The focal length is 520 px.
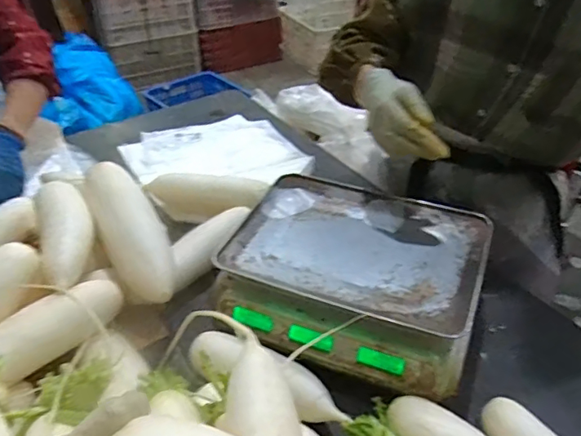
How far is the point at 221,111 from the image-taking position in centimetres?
134.2

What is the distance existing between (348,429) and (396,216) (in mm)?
318

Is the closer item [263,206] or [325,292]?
[325,292]

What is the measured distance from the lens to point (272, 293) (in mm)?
681

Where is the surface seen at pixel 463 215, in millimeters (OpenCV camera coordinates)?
(248, -4, 738)

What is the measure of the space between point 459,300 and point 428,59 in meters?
0.462

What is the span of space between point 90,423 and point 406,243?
1.724ft

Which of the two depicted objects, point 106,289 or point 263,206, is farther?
point 263,206

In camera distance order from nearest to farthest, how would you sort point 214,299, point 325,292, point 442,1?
point 325,292
point 214,299
point 442,1

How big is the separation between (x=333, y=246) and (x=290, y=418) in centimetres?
30.8

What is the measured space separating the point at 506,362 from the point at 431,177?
1.200 ft

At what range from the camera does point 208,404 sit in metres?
0.559

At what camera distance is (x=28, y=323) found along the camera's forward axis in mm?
595

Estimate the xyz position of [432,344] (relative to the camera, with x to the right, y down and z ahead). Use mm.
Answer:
(169, 150, 614)

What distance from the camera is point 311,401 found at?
600mm

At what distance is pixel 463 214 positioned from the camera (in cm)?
73.8

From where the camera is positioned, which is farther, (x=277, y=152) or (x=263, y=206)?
(x=277, y=152)

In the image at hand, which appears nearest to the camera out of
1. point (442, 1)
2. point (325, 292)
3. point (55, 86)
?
point (325, 292)

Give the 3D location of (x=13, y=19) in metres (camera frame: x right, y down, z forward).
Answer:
(-0.547, -0.393, 1.045)

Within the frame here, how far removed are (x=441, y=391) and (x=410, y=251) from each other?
0.619 feet

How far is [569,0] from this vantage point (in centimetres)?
70.8

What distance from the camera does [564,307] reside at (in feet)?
6.164

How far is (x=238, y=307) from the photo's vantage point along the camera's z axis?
68.6 centimetres
